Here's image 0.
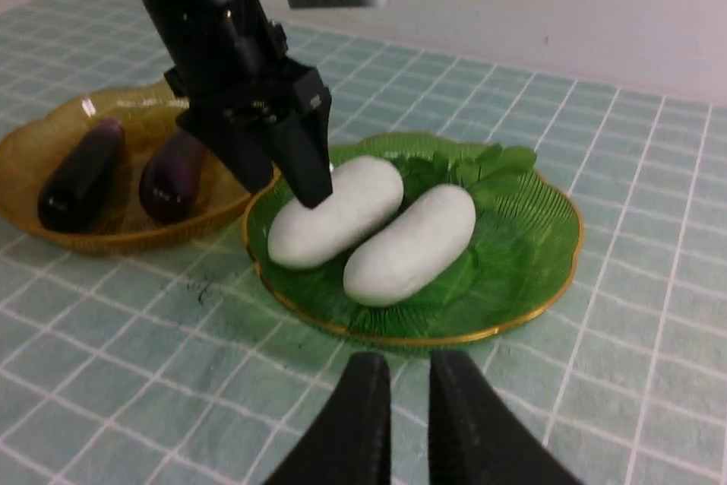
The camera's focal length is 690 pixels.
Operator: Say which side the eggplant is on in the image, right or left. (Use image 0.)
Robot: Left
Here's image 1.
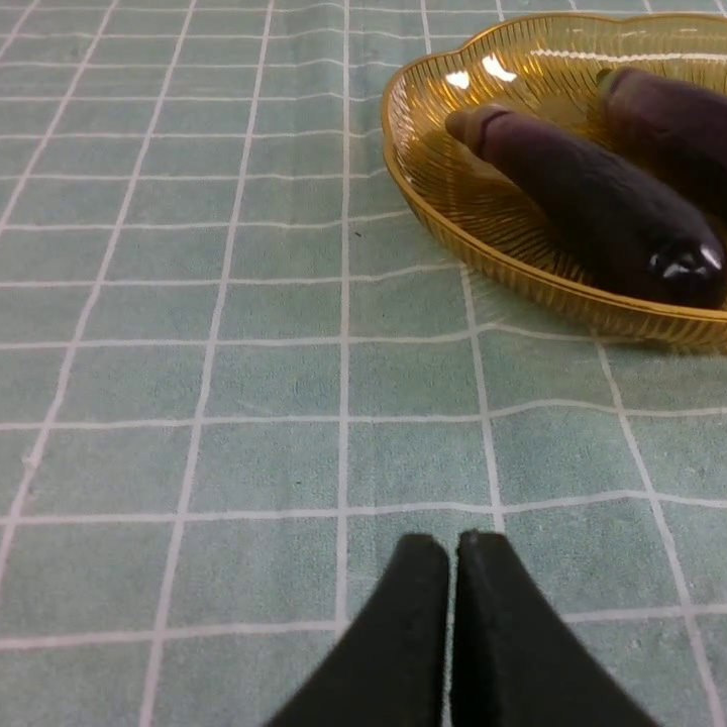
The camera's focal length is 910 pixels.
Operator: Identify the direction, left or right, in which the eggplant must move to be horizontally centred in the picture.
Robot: Left
